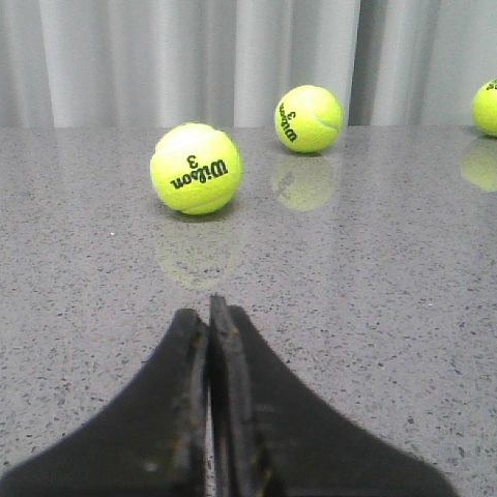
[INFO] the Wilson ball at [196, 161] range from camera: 36 centimetres
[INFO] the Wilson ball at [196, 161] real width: 7 centimetres
